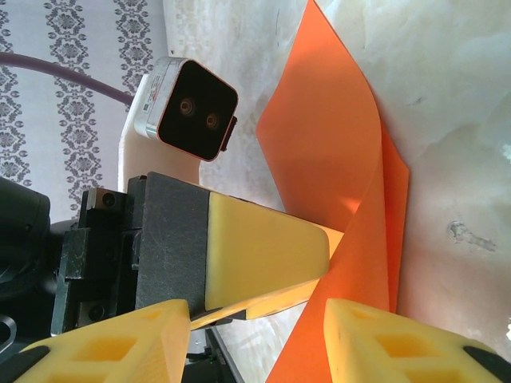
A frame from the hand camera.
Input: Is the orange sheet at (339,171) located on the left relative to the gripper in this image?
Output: No
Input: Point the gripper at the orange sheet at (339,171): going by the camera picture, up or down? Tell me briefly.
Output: Direction: up.
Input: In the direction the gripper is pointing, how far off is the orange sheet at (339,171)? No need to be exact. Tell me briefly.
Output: 6 centimeters forward.
